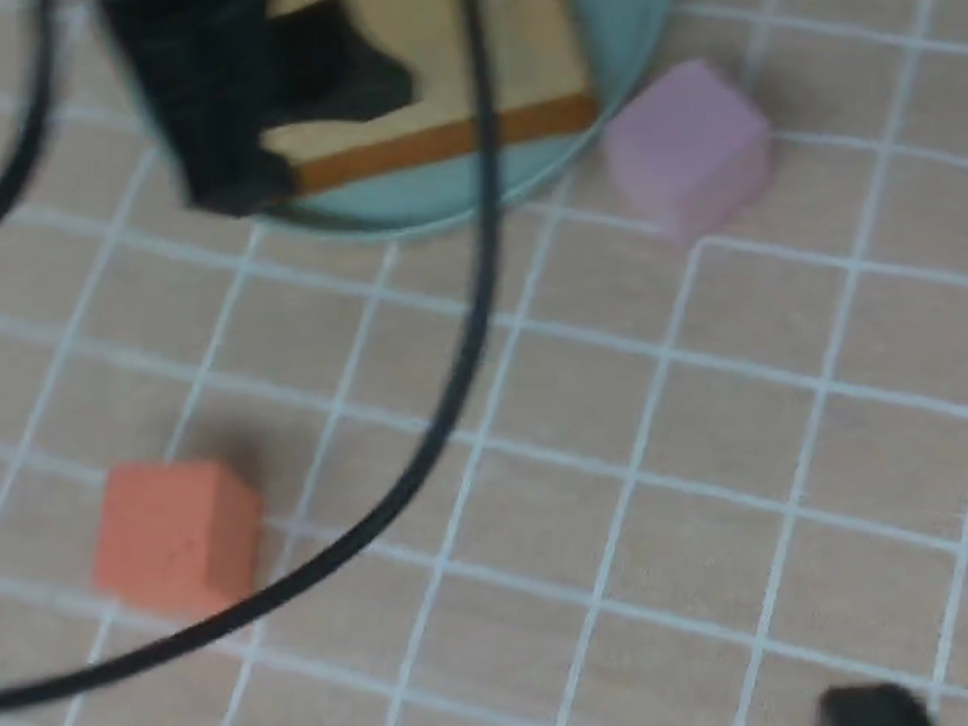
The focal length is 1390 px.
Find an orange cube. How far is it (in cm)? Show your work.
Location: (178, 535)
Opposite edges: (101, 526), (258, 547)
Span in pixels = √((258 - 101)² + (547 - 526)²) = 158 px
Physical span ≈ 4.7 cm
Depth = focal length · physical span / span in pixels = 1390 · 4.7 / 158 = 41.3 cm
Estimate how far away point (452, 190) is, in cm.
45.5
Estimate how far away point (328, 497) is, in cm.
43.1
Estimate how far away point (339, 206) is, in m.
0.463
